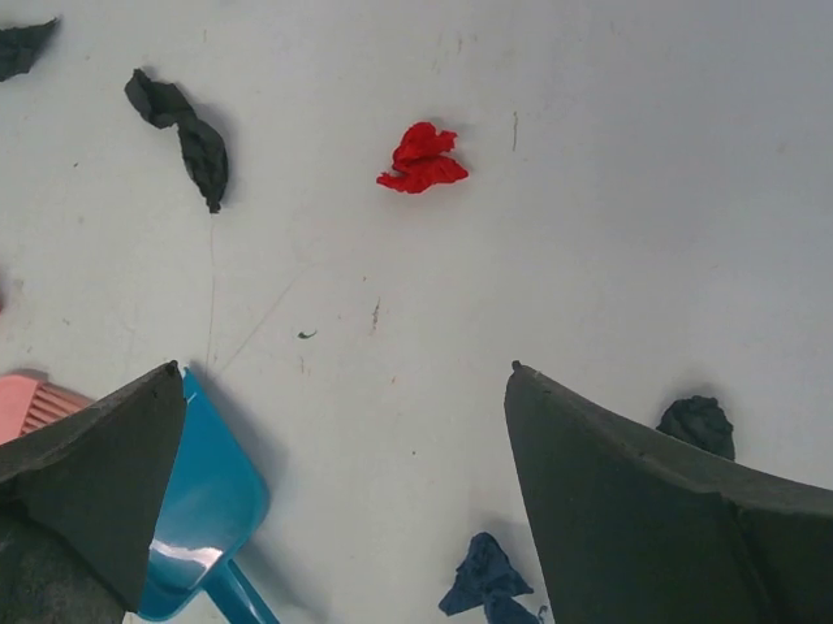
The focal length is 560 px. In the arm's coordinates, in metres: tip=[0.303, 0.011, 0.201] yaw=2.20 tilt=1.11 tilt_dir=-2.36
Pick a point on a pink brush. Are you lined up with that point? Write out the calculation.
Pink brush: at (21, 403)
Where the gripper would land if it went straight down: (436, 400)
Gap right in the image ≈ -0.299 m
Gap up in the image ≈ -0.001 m
Image right, in the arm's axes = (cos(yaw), sin(yaw)) = (cos(2.20), sin(2.20)) = (-0.589, 0.808)
Image up, in the arm's axes = (-sin(yaw), cos(yaw)) = (-0.808, -0.589)
Move = gap right × image right + gap up × image up = -0.299 × (-0.589, 0.808) + (-0.001) × (-0.808, -0.589) = (0.177, -0.241) m
New position = tip + move = (0.303, 0.011) + (0.177, -0.241) = (0.480, -0.230) m
Length of the move = √(0.177² + (-0.241)²) = 0.299 m
Lined up (within 0.02 m)? 0.299 ≥ 0.02, so no
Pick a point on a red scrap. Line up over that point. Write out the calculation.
Red scrap: at (423, 168)
Where the gripper would land if it went straight down: (436, 400)
Gap right in the image ≈ -0.002 m
Gap up in the image ≈ 0.138 m
Image right, in the arm's axes = (cos(yaw), sin(yaw)) = (cos(2.20), sin(2.20)) = (-0.589, 0.808)
Image up, in the arm's axes = (-sin(yaw), cos(yaw)) = (-0.808, -0.589)
Move = gap right × image right + gap up × image up = -0.002 × (-0.589, 0.808) + 0.138 × (-0.808, -0.589) = (-0.110, -0.083) m
New position = tip + move = (0.303, 0.011) + (-0.110, -0.083) = (0.193, -0.072) m
Length of the move = √((-0.110)² + (-0.083)²) = 0.138 m
Lined up to begin with (within 0.02 m)? 0.138 ≥ 0.02, so no
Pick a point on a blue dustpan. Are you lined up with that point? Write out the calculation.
Blue dustpan: at (216, 494)
Where the gripper would land if it went straight down: (436, 400)
Gap right in the image ≈ -0.140 m
Gap up in the image ≈ -0.059 m
Image right, in the arm's axes = (cos(yaw), sin(yaw)) = (cos(2.20), sin(2.20)) = (-0.589, 0.808)
Image up, in the arm's axes = (-sin(yaw), cos(yaw)) = (-0.808, -0.589)
Move = gap right × image right + gap up × image up = -0.140 × (-0.589, 0.808) + (-0.059) × (-0.808, -0.589) = (0.130, -0.078) m
New position = tip + move = (0.303, 0.011) + (0.130, -0.078) = (0.433, -0.067) m
Length of the move = √(0.130² + (-0.078)²) = 0.152 m
Lined up (within 0.02 m)? 0.152 ≥ 0.02, so no
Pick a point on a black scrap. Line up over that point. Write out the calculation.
Black scrap: at (159, 100)
Where the gripper would land if it went straight down: (436, 400)
Gap right in the image ≈ -0.192 m
Gap up in the image ≈ 0.215 m
Image right, in the arm's axes = (cos(yaw), sin(yaw)) = (cos(2.20), sin(2.20)) = (-0.589, 0.808)
Image up, in the arm's axes = (-sin(yaw), cos(yaw)) = (-0.808, -0.589)
Move = gap right × image right + gap up × image up = -0.192 × (-0.589, 0.808) + 0.215 × (-0.808, -0.589) = (-0.061, -0.282) m
New position = tip + move = (0.303, 0.011) + (-0.061, -0.282) = (0.242, -0.271) m
Length of the move = √((-0.061)² + (-0.282)²) = 0.289 m
Lined up to begin with (within 0.02 m)? 0.289 ≥ 0.02, so no
